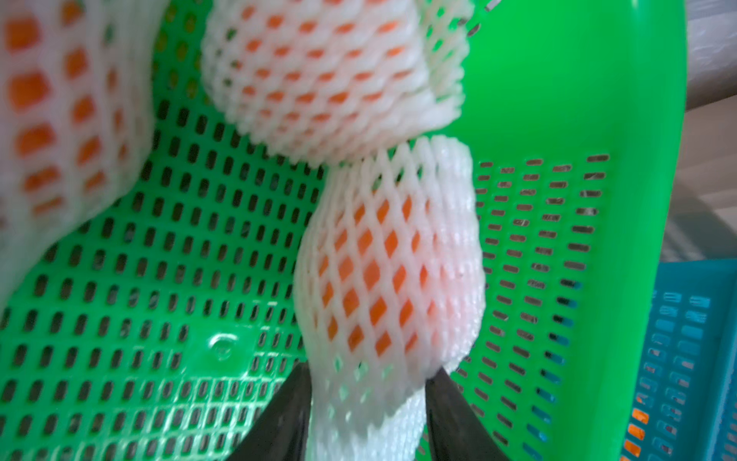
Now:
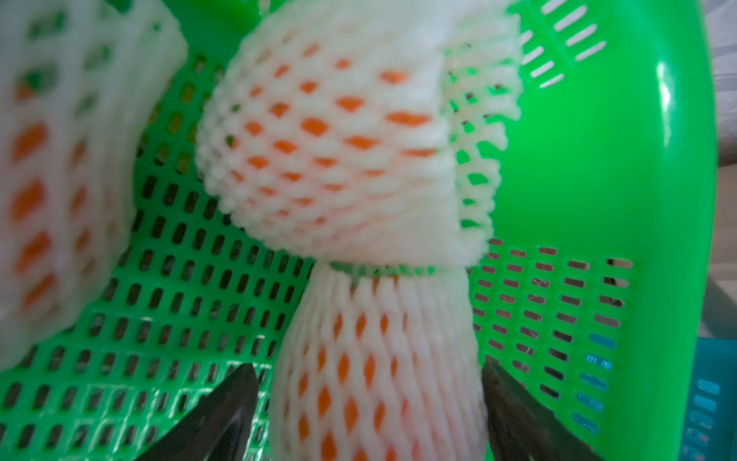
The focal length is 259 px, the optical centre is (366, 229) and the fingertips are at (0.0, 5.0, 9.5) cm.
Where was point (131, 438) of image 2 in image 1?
[167, 334]
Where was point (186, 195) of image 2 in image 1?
[197, 119]
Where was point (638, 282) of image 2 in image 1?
[615, 171]
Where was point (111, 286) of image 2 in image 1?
[138, 198]
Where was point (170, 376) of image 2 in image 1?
[195, 281]
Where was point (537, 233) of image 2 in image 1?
[523, 147]
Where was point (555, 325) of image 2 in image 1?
[541, 226]
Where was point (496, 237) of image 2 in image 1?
[486, 159]
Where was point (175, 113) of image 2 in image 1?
[180, 42]
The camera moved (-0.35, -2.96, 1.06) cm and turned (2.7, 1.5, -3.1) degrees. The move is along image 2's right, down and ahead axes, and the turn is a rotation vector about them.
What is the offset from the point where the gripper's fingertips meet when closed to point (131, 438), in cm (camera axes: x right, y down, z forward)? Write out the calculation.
In image 1: (167, 334)
Lens distortion: small
Corrected for the turn = (167, 334) rotated by (-2.7, -1.5, 3.1) degrees = (146, 339)
Disparity in y = 339 - 438 = -99 px
Pixels from centre = 339 - 229 = 110 px
Depth = (focal length * move down - pixels from centre * move ahead) / disparity = (259 * (-2.96) - 110 * 1.06) / (-99) = (-766.64 - 116.6) / (-99) = -883.24 / (-99) = 8.9 cm
Right of the camera ≈ -8.2 cm
Down from the camera ≈ 6.8 cm
Offset = (right, down, depth) - fingertips = (-8.2, 6.8, 8.9) - (0.0, 5.0, 9.5) = (-8.2, 1.8, -0.6) cm
Between the fingers? no
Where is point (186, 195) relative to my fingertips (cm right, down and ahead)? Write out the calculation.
In image 1: (197, 119)
Lens distortion: small
Corrected for the turn = (197, 119) rotated by (-2.7, -1.5, 3.1) degrees = (197, 122)
Disparity in y = 122 - 195 = -73 px
Pixels from centre = 122 - 229 = -107 px
Depth = (focal length * move down - pixels from centre * move ahead) / disparity = (259 * (-2.96) - (-107) * 1.06) / (-73) = (-766.64 - (-113.42)) / (-73) = -653.22 / (-73) = 8.9 cm
Right of the camera = (x - centre x) * depth / focal length = (186 - 366) * 8.9 / 259 = -6.2 cm
Down from the camera = (y - centre y) * depth / focal length = (195 - 229) * 8.9 / 259 = -1.2 cm
Offset = (right, down, depth) - fingertips = (-6.2, -1.2, 8.9) - (0.0, 5.0, 9.5) = (-6.2, -6.2, -0.6) cm
Between the fingers? no
